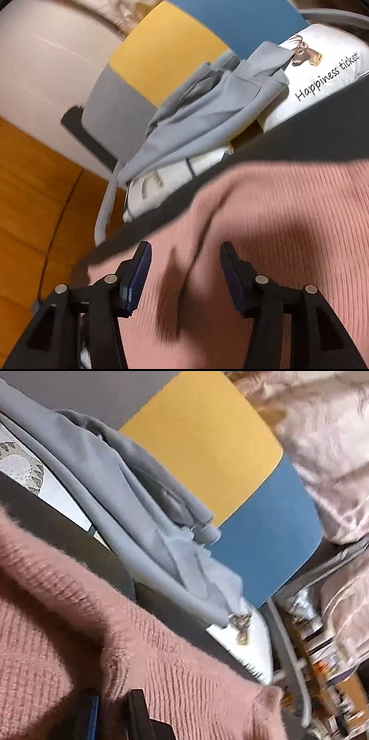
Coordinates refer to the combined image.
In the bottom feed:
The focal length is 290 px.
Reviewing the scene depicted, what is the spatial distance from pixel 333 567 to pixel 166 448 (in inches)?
38.07

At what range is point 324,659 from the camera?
1.303m

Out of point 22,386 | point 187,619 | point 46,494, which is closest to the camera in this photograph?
point 187,619

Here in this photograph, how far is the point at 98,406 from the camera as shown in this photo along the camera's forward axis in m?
0.606

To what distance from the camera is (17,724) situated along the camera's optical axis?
2.92 inches

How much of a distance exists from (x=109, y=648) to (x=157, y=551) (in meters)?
0.422

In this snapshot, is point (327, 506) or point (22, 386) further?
point (327, 506)

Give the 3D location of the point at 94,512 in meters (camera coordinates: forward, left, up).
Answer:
(0.458, 0.143, 0.074)

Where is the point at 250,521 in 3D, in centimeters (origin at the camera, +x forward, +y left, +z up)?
(86.3, -20.1, 10.9)

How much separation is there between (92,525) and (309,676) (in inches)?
45.56

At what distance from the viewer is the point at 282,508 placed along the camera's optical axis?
89.9 cm

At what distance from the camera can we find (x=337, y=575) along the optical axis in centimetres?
125.9

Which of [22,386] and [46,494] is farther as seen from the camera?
[22,386]

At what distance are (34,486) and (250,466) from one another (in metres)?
0.604

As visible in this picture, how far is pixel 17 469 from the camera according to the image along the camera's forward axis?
367 millimetres

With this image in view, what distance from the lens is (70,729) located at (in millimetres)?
74

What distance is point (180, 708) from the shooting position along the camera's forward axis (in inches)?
5.55
